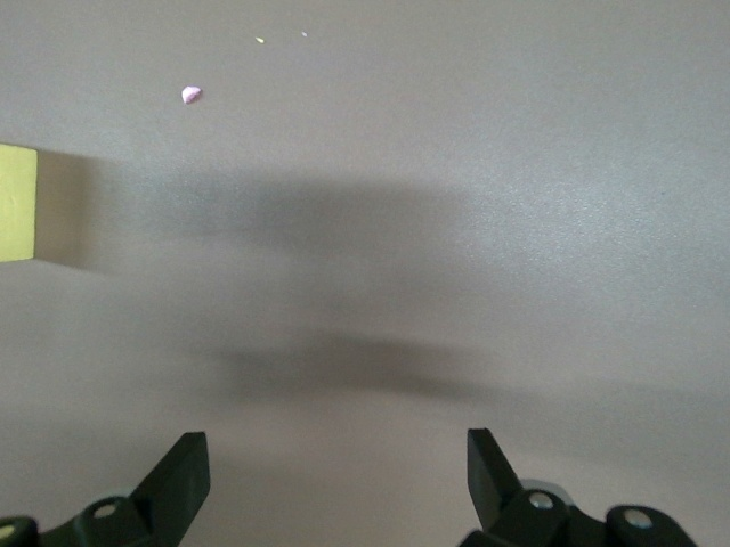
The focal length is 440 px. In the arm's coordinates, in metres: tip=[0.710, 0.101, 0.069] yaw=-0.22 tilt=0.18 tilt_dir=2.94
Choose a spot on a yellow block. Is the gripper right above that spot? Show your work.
Yellow block: pixel (18, 162)
Where the gripper would land: (369, 371)
Error right in the picture: about -0.191 m
Error up in the picture: about 0.115 m
Picture right, in the arm's axes = (cos(yaw), sin(yaw)) = (cos(-0.22), sin(-0.22)) = (0.976, -0.218)
Picture up, in the arm's axes = (-sin(yaw), cos(yaw)) = (0.218, 0.976)
Move = error right * picture right + error up * picture up = -0.191 * (0.976, -0.218) + 0.115 * (0.218, 0.976) = (-0.161, 0.154) m
Goal = tip + move = (0.710, 0.101) + (-0.161, 0.154) = (0.549, 0.255) m
Length of the move = sqrt((-0.161)^2 + 0.154^2) = 0.223 m
Lined up (within 0.02 m)? 0.223 >= 0.02, so no
